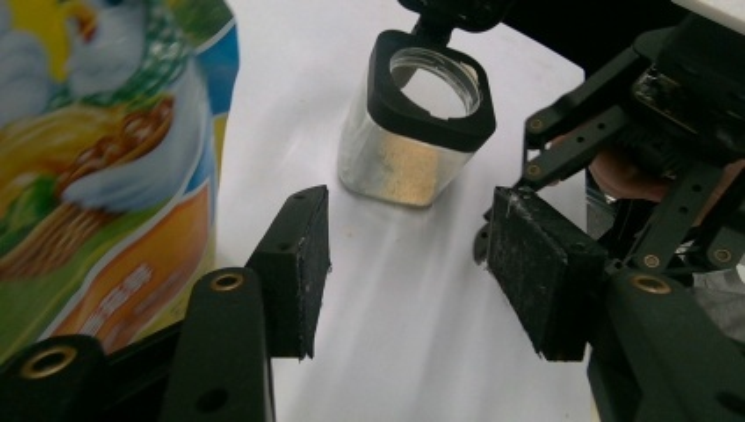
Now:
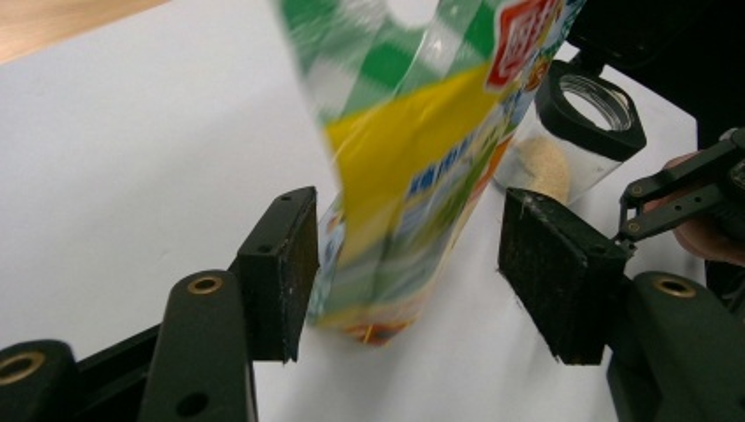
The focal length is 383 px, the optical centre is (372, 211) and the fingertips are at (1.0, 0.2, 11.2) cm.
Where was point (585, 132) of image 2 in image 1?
[422, 125]
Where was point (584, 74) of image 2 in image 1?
[427, 46]
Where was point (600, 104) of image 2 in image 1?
[450, 78]
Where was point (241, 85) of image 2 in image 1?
out of view
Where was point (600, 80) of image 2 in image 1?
[447, 50]
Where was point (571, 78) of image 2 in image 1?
[413, 51]
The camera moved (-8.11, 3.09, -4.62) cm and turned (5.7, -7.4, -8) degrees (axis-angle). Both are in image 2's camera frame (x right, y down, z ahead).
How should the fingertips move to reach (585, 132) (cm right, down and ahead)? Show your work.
Match in image 1: (422, 125)
Lens distortion: small
Without the rotation = (422, 125) rotated by (-5.7, 7.4, 8) degrees = (481, 174)
Disparity in x = 481 − 585 = -104 px
Pixels from centre = 481 − 372 = 109 px
Depth = (focal length × move right − pixels from centre × move ahead) ÷ disparity = (383 × (-8.11) − 109 × (-4.62)) ÷ (-104) = (-3106.13 − (-503.58)) ÷ (-104) = -2602.55 ÷ (-104) = 25.0 cm
Right of the camera = (x − centre x) × depth ÷ focal length = (585 − 372) × 25.0 ÷ 383 = 13.9 cm
Down from the camera = (y − centre y) × depth ÷ focal length = (132 − 211) × 25.0 ÷ 383 = -5.2 cm
From the fingertips = (right, down, depth) − fingertips = (13.9, -5.2, 25.0) − (1.0, 0.2, 11.2) = (12.9, -5.4, 13.8) cm
If I closed now, would that point be between the fingertips? no
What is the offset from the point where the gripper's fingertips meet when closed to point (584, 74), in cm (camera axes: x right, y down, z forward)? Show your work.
Match in image 1: (427, 46)
Lens distortion: small
Without the rotation = (427, 46) rotated by (-5.7, 7.4, 8) degrees = (496, 98)
Disparity in x = 496 − 584 = -88 px
Pixels from centre = 496 − 372 = 124 px
Depth = (focal length × move right − pixels from centre × move ahead) ÷ disparity = (383 × (-8.11) − 124 × (-4.62)) ÷ (-88) = (-3106.13 − (-572.88)) ÷ (-88) = -2533.25 ÷ (-88) = 28.8 cm
Right of the camera = (x − centre x) × depth ÷ focal length = (584 − 372) × 28.8 ÷ 383 = 15.9 cm
Down from the camera = (y − centre y) × depth ÷ focal length = (74 − 211) × 28.8 ÷ 383 = -10.3 cm
From the fingertips = (right, down, depth) − fingertips = (15.9, -10.3, 28.8) − (1.0, 0.2, 11.2) = (14.9, -10.5, 17.6) cm
If I closed now, would that point be between the fingertips? no
